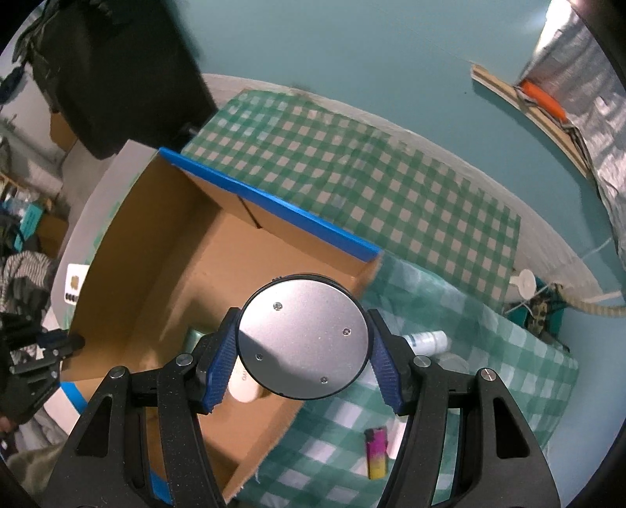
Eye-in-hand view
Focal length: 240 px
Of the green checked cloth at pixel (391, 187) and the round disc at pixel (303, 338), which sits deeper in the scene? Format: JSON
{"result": "green checked cloth"}
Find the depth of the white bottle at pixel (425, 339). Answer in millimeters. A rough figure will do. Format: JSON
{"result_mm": 209}
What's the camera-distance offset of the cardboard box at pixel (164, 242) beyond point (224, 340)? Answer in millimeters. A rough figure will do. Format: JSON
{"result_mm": 172}
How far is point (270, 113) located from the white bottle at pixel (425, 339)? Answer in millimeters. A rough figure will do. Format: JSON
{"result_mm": 827}
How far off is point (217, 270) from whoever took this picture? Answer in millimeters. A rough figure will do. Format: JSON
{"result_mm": 269}
